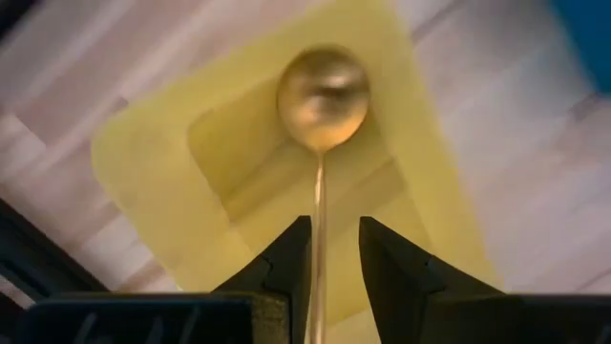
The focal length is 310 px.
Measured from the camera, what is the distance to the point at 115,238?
0.20 meters

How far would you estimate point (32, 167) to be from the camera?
18.3 centimetres

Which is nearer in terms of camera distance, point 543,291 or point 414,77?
point 414,77

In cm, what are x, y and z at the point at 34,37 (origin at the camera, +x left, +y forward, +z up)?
(14.6, 16.4, 7.3)

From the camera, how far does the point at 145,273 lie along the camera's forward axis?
0.20m

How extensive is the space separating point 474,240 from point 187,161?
7.55 inches

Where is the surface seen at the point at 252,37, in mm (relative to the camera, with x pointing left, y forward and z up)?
(30, 168, 75)

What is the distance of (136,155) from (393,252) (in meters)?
0.17

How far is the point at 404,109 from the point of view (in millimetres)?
181

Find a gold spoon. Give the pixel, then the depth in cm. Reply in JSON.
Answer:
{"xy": [324, 96], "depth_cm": 15.5}

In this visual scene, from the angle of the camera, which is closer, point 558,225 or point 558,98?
point 558,98

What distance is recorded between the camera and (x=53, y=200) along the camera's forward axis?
0.19 meters

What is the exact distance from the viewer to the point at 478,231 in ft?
0.67

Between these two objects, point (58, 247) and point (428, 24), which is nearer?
point (428, 24)

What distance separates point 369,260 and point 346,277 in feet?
0.41

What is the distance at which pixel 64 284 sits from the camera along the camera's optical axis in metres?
0.19

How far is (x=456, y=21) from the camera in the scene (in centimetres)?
16.9

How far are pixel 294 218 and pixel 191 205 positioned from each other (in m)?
0.07
